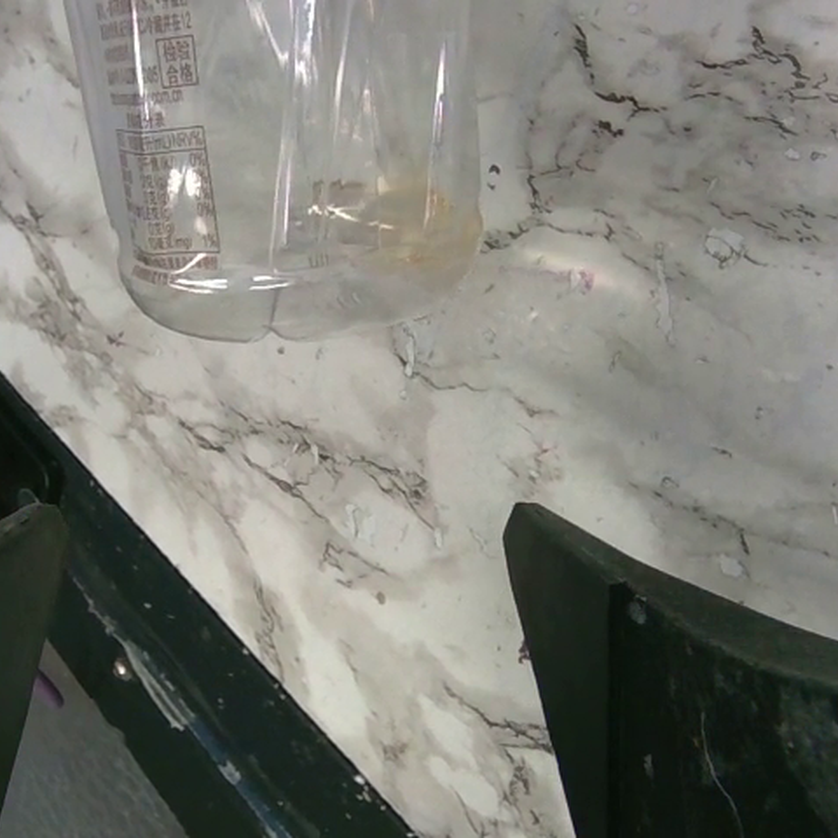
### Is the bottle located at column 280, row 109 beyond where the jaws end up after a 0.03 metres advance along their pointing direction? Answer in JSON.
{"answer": false}

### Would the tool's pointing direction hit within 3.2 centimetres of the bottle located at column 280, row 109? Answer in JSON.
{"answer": false}

